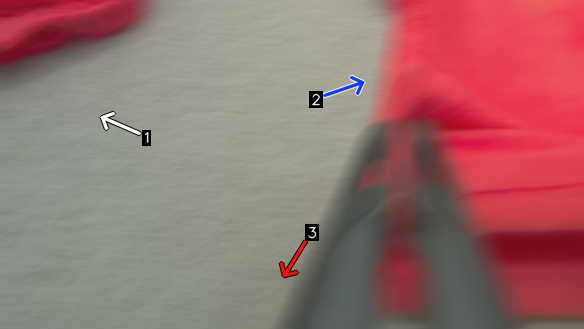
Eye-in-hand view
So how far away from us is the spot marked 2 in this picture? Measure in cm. 17.7 cm
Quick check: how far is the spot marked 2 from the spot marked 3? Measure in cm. 8.4 cm
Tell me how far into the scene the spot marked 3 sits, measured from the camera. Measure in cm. 13.9 cm
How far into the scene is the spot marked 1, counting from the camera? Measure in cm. 17.7 cm
